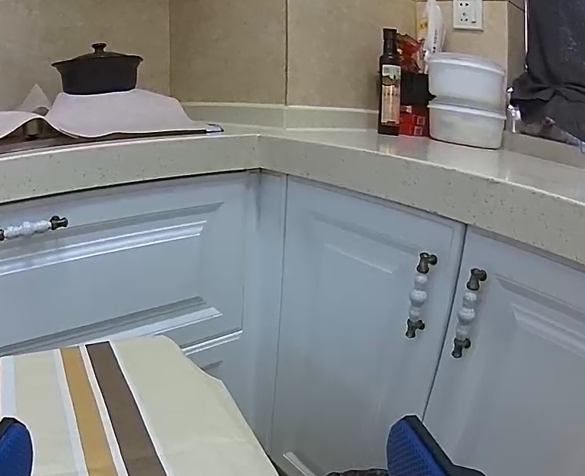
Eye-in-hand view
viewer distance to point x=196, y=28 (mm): 1135
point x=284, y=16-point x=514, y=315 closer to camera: point x=514, y=315
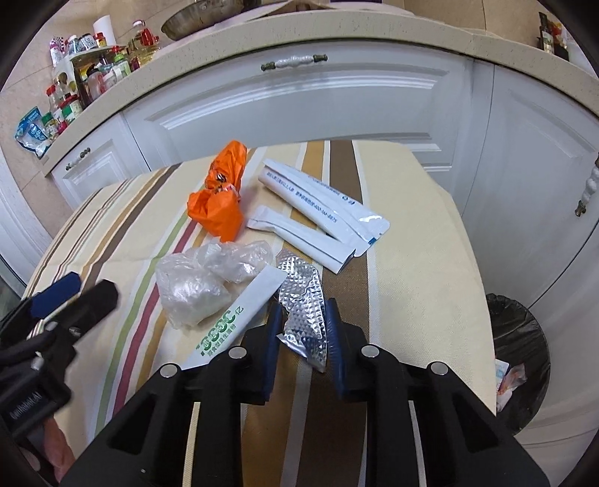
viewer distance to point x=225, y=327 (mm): 125
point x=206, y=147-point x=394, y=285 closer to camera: point x=394, y=285
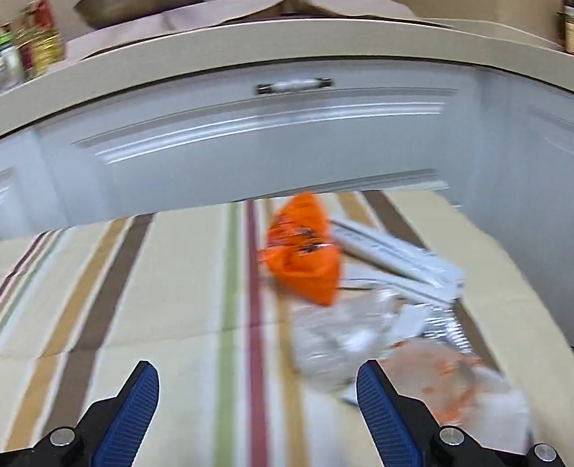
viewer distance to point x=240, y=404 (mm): 192
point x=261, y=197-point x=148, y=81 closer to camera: point x=148, y=81
